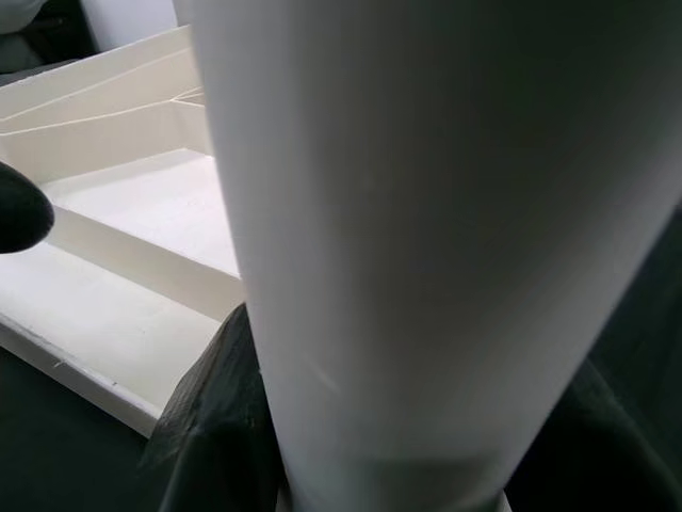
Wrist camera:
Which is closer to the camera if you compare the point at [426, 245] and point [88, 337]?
The point at [426, 245] is closer to the camera.

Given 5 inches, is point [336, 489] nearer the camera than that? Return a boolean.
true

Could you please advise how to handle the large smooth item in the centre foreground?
Grip its sides gently but securely.

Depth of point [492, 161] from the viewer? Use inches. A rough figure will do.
Close to 2 inches.

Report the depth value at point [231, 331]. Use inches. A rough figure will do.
It's roughly 3 inches from the lens.

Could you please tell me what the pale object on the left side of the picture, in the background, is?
It is an off-white tray with divided compartments.

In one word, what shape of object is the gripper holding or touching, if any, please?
Cylinder

